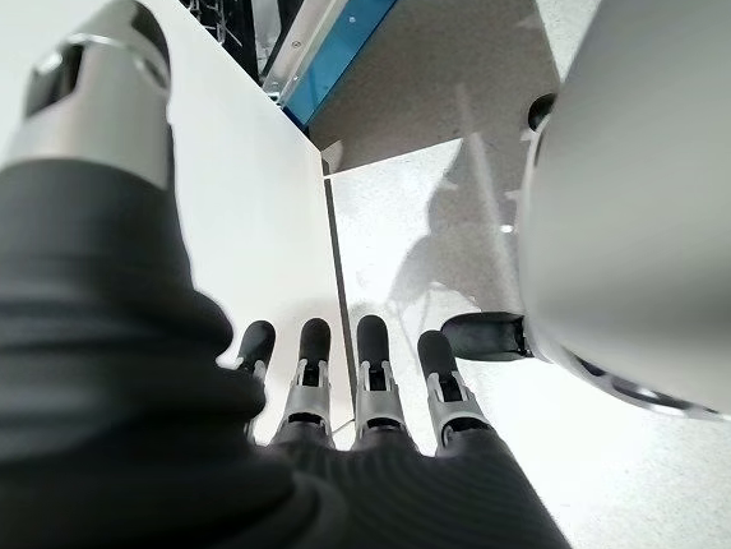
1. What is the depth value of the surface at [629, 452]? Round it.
Roughly 21 inches.
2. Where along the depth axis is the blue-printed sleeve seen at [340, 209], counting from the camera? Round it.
No blue-printed sleeve in view, so I can't say.
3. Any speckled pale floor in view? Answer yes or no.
Yes.
